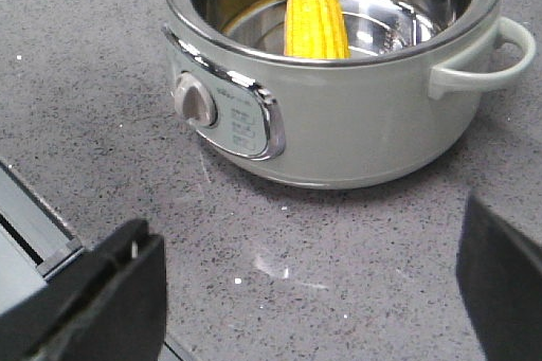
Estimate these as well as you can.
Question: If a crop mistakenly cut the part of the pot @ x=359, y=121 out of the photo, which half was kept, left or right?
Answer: left

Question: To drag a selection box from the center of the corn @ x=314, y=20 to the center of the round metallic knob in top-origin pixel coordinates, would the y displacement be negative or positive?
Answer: positive

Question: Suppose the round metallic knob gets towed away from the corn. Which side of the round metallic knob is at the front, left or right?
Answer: left

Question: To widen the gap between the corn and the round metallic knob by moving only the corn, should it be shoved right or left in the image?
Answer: right

